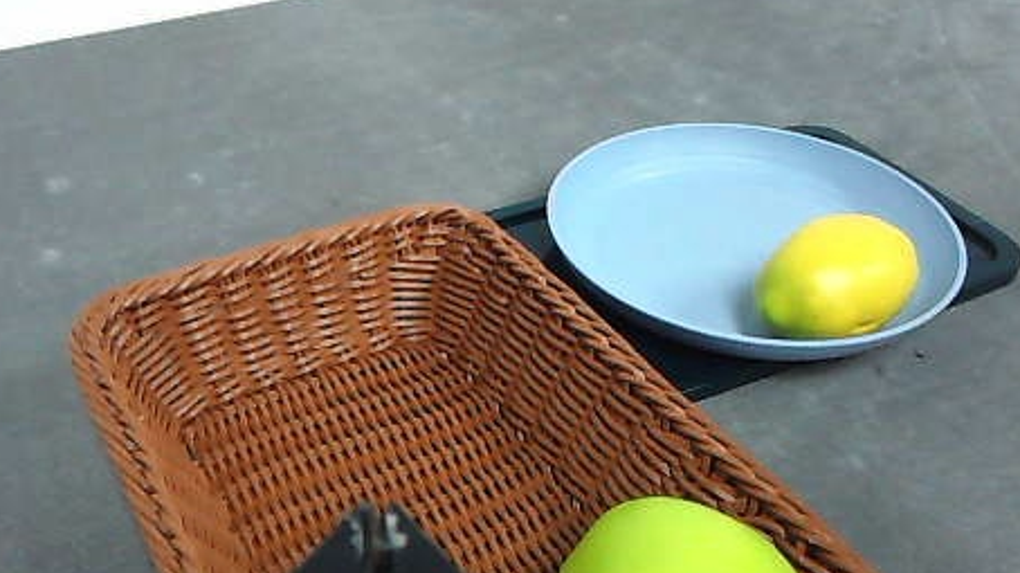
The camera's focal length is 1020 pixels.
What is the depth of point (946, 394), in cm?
46.7
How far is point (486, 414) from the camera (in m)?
0.45
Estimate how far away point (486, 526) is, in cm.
39.7
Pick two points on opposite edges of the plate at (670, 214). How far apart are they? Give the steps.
Real size: about 20.0 cm
Edge pixels: (546, 206), (962, 276)
Size in the image = sqrt((962 - 546)^2 + (276 - 206)^2) = 422 px
